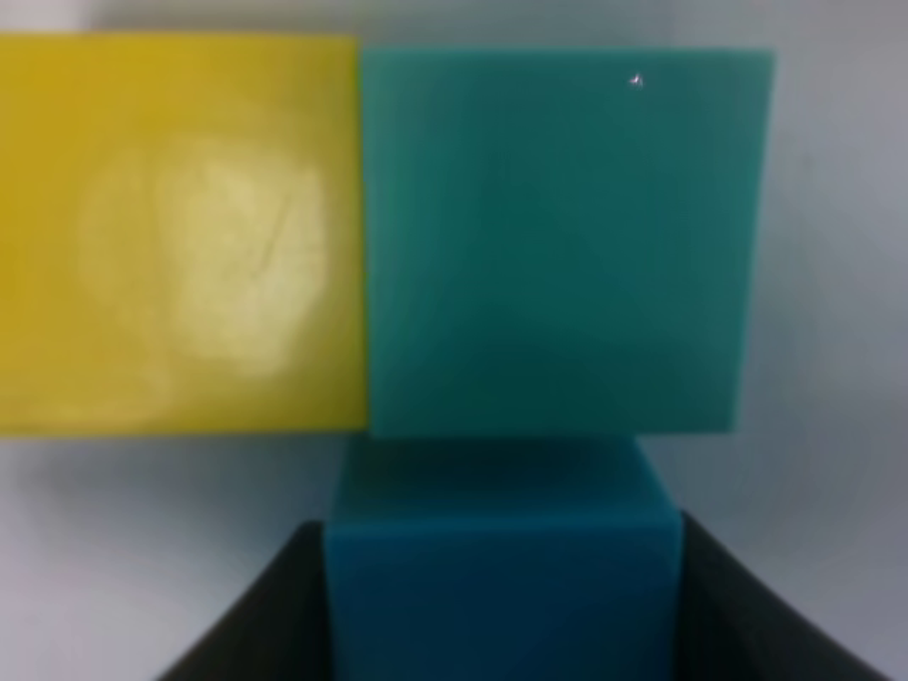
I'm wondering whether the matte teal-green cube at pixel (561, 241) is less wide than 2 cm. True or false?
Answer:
False.
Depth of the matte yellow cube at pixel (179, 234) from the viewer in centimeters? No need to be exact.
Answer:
8
